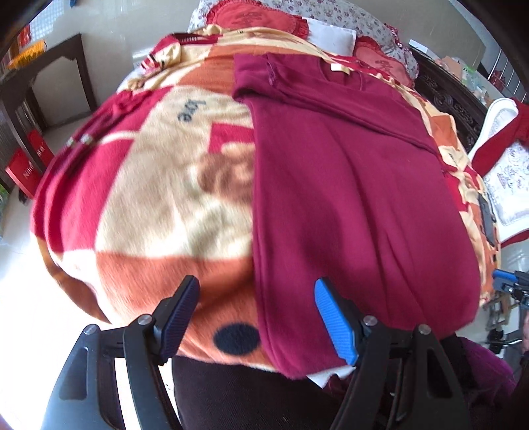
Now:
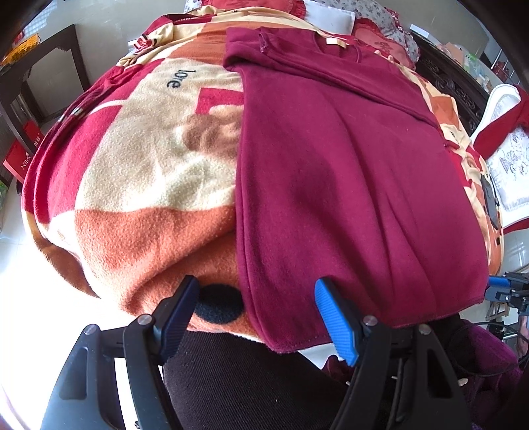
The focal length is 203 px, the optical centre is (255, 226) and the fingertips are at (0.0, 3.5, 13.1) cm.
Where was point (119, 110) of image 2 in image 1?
[132, 145]
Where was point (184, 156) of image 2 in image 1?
[200, 199]
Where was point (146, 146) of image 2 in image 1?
[163, 188]
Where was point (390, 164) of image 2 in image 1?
[391, 201]
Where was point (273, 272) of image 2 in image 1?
[286, 314]
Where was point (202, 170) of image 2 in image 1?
[219, 217]
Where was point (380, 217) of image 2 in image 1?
[380, 258]
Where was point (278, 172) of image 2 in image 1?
[290, 221]
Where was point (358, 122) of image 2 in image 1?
[362, 159]
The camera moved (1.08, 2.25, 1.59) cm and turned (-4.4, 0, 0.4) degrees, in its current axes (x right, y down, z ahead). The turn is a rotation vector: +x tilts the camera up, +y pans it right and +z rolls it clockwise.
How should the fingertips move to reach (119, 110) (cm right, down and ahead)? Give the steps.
In image 1: (132, 145)
Lens distortion: too large to triangulate
Depth ≈ 14.9 cm
Right of the camera ≈ -14.0 cm
Down from the camera ≈ -11.9 cm
Offset = (right, down, depth) − fingertips = (-14.0, -11.9, 14.9) − (0.0, 3.5, 13.1) = (-14.0, -15.4, 1.8) cm
Between the fingers? no
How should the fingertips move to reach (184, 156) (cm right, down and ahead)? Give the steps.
In image 1: (200, 199)
Lens distortion: too large to triangulate
Depth ≈ 15.4 cm
Right of the camera ≈ -5.9 cm
Down from the camera ≈ -5.8 cm
Offset = (right, down, depth) − fingertips = (-5.9, -5.8, 15.4) − (0.0, 3.5, 13.1) = (-5.9, -9.3, 2.3) cm
Between the fingers? no
